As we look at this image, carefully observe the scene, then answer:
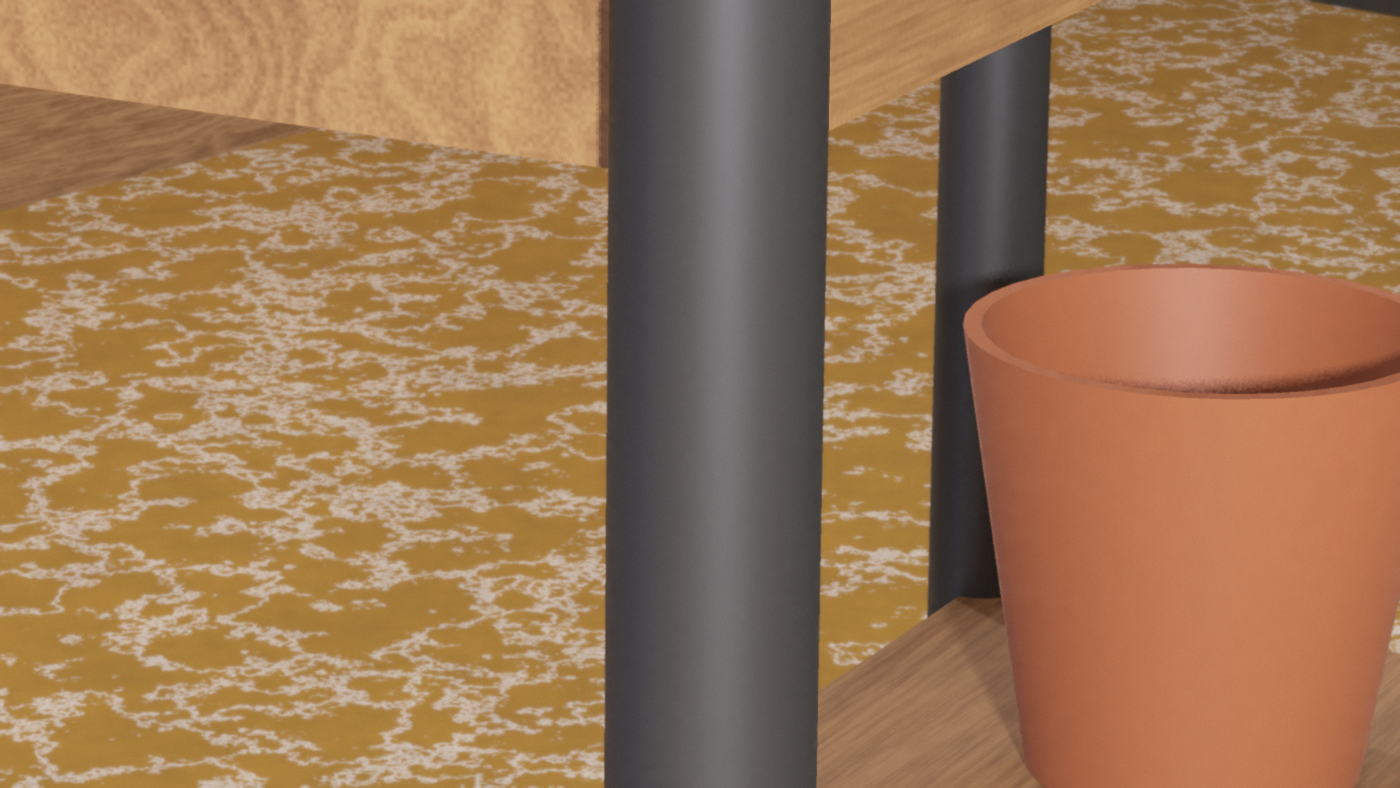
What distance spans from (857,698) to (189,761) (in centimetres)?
251.0

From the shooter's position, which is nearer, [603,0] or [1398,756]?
[603,0]

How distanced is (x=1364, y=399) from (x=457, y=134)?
392 mm

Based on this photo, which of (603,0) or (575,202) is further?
(575,202)

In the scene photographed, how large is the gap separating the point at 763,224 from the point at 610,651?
0.045 m

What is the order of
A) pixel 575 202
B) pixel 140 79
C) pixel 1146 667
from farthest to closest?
pixel 575 202
pixel 1146 667
pixel 140 79

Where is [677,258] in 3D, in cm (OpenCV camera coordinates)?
(-0.2, -1.2, 49.0)

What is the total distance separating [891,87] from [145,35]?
72 millimetres

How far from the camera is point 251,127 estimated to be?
4943mm

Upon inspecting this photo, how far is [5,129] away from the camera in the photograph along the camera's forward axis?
4704 millimetres

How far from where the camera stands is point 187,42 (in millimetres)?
521

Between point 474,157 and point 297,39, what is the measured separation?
14.469 ft

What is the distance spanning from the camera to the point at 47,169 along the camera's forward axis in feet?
15.593

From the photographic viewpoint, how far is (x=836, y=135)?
197.30 inches

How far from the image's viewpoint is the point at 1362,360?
0.935m

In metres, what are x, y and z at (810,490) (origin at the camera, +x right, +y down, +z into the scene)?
(0.010, 0.009, 0.501)

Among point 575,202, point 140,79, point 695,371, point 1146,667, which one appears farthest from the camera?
point 575,202

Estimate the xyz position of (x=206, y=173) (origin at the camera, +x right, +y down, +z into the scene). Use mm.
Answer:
(-436, -195, 4853)

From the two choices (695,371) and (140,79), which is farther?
(140,79)

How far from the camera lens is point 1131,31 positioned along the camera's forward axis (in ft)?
17.821

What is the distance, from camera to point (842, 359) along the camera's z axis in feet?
14.158

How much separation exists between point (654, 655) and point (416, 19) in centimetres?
6.3

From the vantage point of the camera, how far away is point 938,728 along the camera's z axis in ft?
3.108
